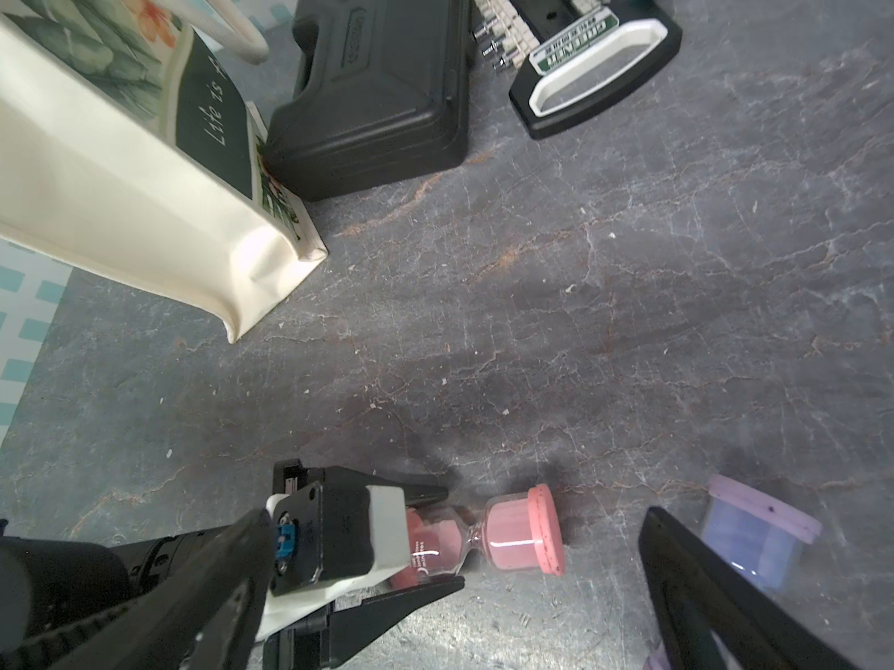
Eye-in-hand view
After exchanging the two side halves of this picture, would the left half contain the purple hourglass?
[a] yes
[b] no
[a]
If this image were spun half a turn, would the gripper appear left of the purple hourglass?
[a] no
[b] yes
[a]
